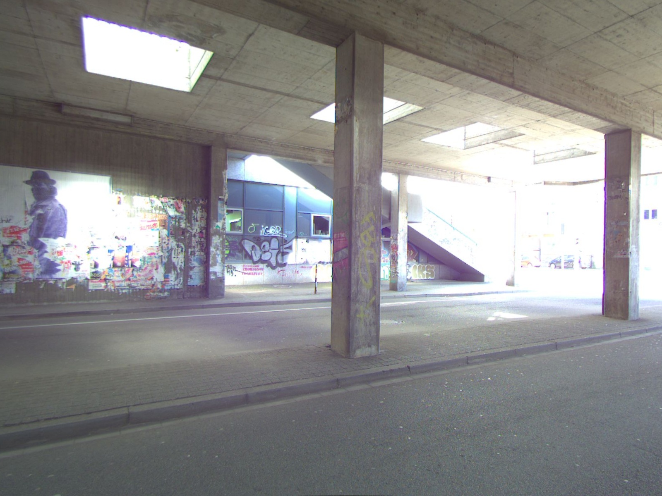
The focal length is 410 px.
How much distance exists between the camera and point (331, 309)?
18.2 ft

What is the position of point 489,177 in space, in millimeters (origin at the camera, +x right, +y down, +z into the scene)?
(7245, -3096, 18270)

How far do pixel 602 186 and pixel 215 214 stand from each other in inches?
405

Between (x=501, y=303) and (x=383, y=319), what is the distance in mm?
4927

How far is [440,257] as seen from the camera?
70.1 ft

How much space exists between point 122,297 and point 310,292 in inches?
216

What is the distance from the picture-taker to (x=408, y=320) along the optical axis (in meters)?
8.43

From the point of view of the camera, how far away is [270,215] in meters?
17.2

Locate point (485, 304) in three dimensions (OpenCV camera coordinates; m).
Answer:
(4.38, 1.54, 11.32)

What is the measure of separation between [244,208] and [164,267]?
5274 mm

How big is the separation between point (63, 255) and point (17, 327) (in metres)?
3.49

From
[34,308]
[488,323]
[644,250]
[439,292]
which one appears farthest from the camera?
[644,250]

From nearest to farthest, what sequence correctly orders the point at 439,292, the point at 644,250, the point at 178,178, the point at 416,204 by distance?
the point at 178,178
the point at 439,292
the point at 416,204
the point at 644,250

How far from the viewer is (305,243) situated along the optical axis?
18.0 m

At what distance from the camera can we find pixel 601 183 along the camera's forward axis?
362 inches

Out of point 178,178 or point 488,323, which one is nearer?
point 488,323

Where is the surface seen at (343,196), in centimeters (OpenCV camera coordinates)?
(17, -64, 528)

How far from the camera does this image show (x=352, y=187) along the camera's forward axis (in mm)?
5184

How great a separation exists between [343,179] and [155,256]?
840 cm

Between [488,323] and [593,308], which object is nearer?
[488,323]

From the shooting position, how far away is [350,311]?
5.21 meters

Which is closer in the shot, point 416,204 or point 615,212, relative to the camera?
point 615,212

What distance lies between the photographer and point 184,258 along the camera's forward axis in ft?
40.3
